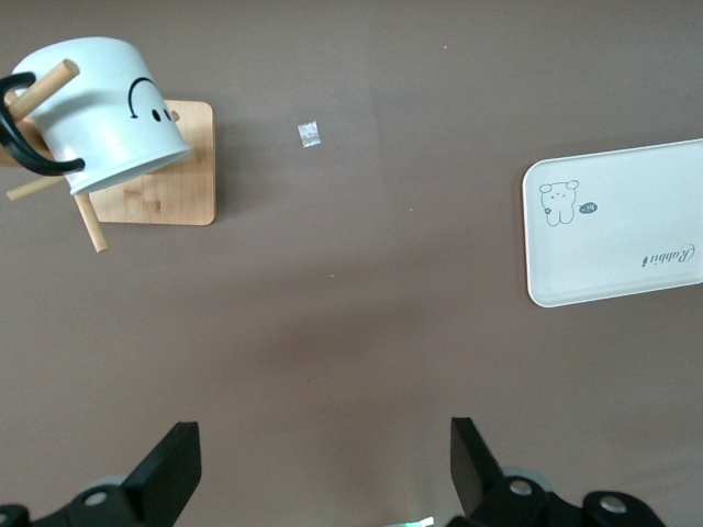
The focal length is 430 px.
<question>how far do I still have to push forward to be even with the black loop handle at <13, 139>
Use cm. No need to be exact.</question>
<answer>11 cm.</answer>
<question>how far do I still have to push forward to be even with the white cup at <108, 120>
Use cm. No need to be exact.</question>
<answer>14 cm.</answer>
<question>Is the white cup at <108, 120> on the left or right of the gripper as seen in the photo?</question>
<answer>Left.</answer>
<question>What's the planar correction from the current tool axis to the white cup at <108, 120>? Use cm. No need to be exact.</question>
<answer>Left 16 cm; up 15 cm.</answer>
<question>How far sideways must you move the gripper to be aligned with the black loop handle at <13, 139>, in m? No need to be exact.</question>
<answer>Left 0.20 m.</answer>
